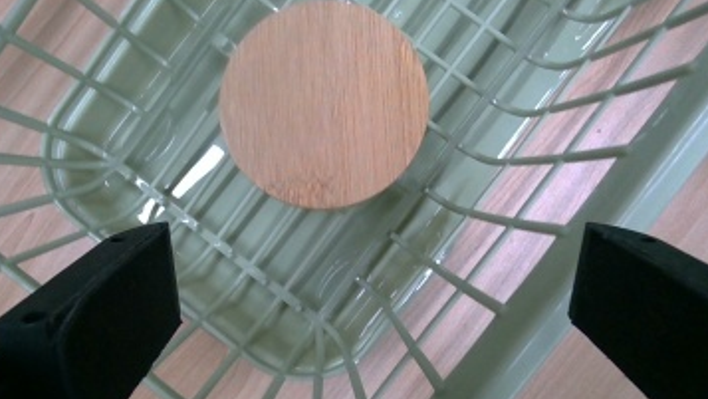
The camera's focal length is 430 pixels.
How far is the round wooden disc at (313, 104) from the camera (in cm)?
14.0
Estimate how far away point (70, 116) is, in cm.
21.9
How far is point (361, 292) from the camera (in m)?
0.244
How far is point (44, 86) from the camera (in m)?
0.271
